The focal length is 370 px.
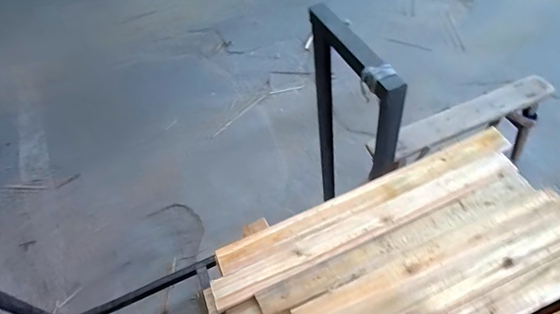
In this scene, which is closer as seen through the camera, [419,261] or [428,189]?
[419,261]

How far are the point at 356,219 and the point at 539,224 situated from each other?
0.254 m

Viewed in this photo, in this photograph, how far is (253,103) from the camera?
9.330 feet

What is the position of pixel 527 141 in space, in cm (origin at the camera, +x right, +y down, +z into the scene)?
(148.3, -9.4, 223.5)

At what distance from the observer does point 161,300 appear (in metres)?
1.957

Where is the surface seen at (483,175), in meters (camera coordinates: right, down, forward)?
(0.319, 0.028, 0.583)

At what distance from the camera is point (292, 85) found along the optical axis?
2.872 m

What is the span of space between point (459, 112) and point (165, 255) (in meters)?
1.811

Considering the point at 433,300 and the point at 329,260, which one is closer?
the point at 433,300

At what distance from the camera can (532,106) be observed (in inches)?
75.75

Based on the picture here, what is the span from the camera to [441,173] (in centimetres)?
59.5

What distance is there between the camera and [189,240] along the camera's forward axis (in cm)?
220.5

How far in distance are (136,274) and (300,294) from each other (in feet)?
6.238

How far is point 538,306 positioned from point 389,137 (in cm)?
53.8

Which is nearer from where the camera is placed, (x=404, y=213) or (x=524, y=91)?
(x=404, y=213)

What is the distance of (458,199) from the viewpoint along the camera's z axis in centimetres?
56.7

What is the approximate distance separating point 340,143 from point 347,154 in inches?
3.43

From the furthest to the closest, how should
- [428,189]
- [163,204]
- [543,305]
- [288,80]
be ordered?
[288,80]
[163,204]
[428,189]
[543,305]

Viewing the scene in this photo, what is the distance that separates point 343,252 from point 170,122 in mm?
2441

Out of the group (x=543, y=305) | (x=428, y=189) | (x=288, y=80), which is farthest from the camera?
(x=288, y=80)

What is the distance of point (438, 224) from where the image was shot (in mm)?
546

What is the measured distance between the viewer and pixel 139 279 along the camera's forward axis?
6.964ft

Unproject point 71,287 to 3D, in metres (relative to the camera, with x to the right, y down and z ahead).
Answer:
(-1.205, 0.759, 2.155)
